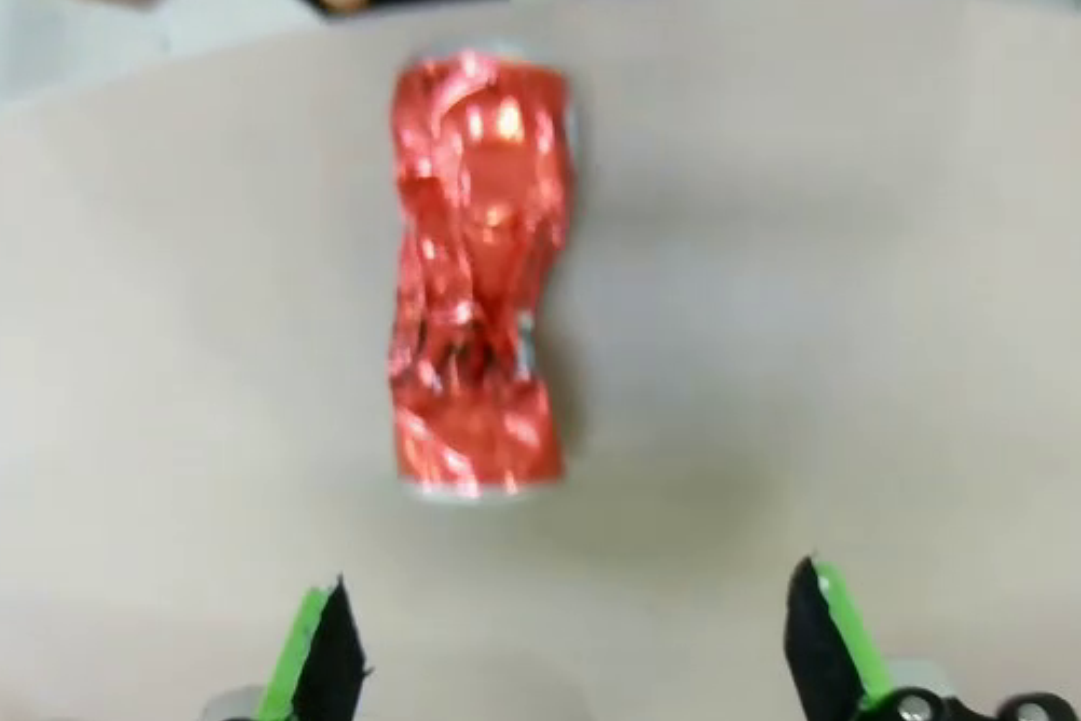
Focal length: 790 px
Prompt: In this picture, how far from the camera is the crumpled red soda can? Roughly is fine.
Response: 22 cm

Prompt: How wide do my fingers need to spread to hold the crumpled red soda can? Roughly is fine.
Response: 4 cm

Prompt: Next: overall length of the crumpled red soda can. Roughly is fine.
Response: 12 cm

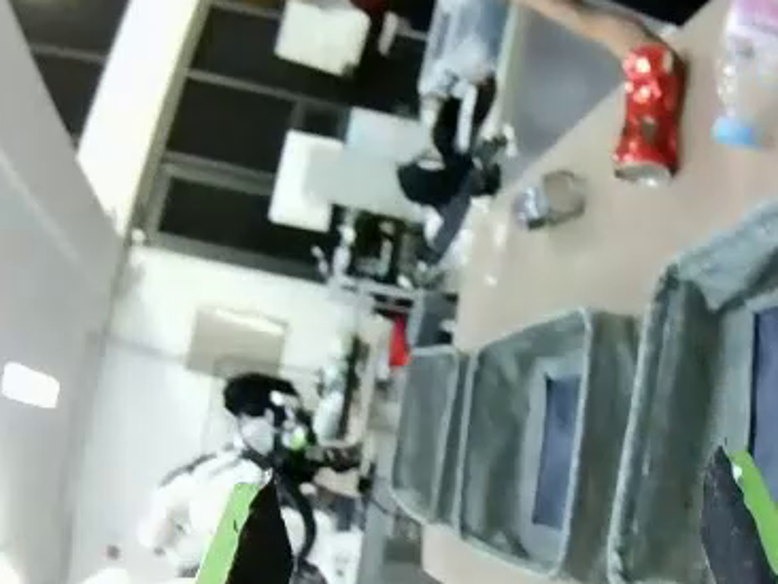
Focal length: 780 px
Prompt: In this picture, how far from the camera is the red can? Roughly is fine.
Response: 67 cm

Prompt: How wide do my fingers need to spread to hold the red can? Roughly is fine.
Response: 5 cm

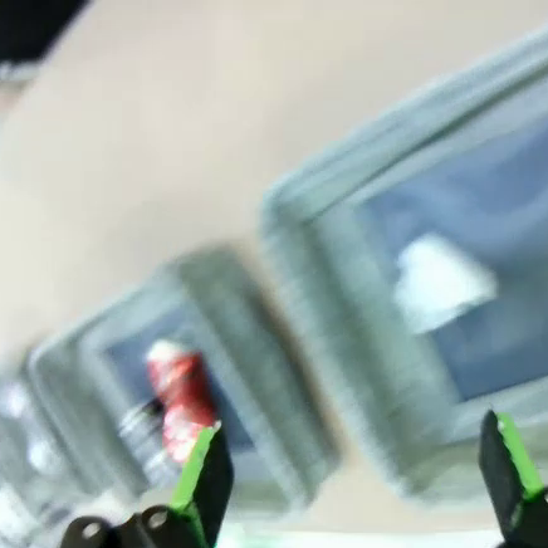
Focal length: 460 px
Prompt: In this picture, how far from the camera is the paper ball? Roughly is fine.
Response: 29 cm

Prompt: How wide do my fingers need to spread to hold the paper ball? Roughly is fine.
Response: 6 cm

